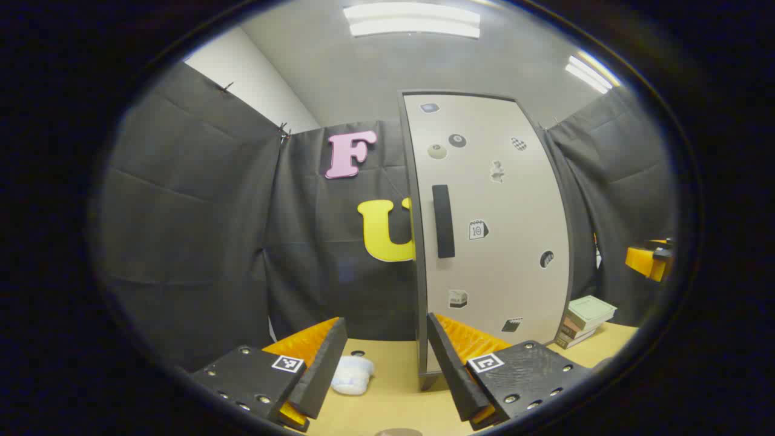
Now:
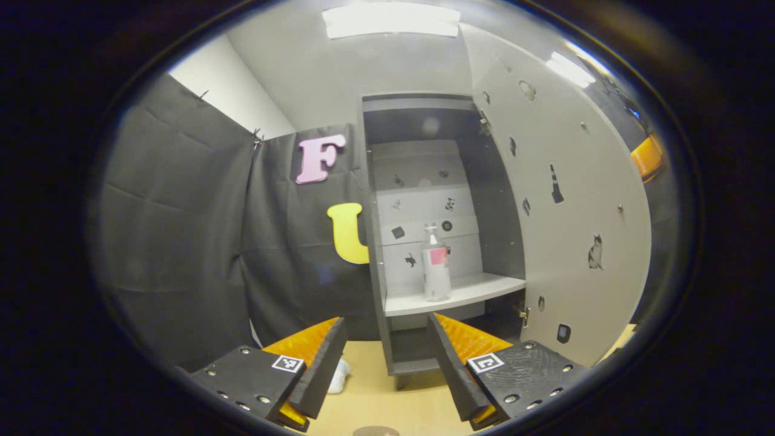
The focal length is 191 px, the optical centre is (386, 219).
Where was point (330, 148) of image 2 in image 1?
[361, 144]
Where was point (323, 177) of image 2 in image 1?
[354, 172]
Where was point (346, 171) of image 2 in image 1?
[377, 167]
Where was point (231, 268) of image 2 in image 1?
[253, 262]
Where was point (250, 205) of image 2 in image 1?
[277, 198]
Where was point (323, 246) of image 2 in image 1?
[352, 243]
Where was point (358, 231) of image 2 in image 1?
[389, 228]
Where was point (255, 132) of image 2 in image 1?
[282, 126]
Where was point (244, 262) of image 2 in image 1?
[267, 256]
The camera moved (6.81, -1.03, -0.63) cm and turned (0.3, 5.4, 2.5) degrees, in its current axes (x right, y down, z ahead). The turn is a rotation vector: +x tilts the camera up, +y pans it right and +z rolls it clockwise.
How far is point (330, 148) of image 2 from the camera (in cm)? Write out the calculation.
Same point in image 1: (361, 144)
Lens distortion: too large to triangulate
Depth by eye ≈ 106.5 cm
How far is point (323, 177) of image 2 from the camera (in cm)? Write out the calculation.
Same point in image 1: (354, 172)
Lens distortion: too large to triangulate
Depth by eye ≈ 102.0 cm
